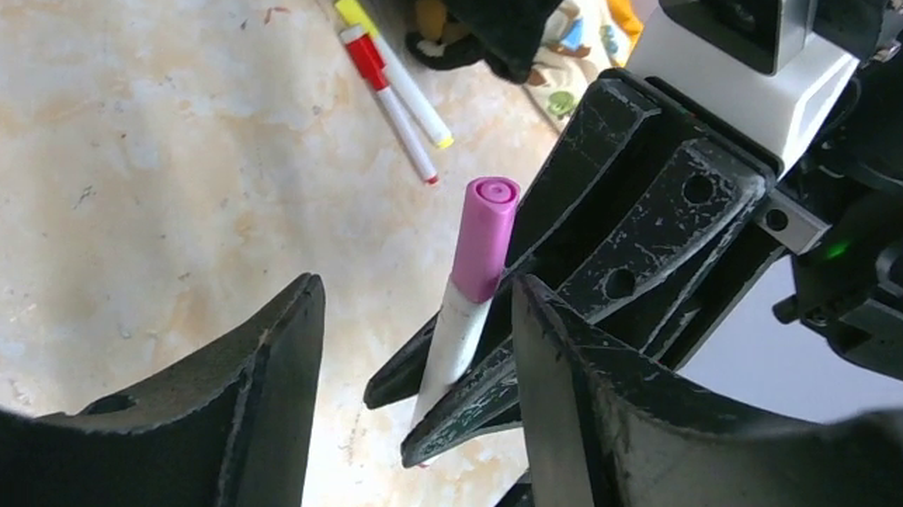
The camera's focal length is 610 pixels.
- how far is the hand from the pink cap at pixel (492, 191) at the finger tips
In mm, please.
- That's about 32 millimeters.
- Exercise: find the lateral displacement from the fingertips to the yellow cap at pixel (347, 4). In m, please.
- 0.042 meters left, approximately.
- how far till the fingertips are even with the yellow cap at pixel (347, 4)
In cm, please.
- About 24.2 centimeters, forward only.
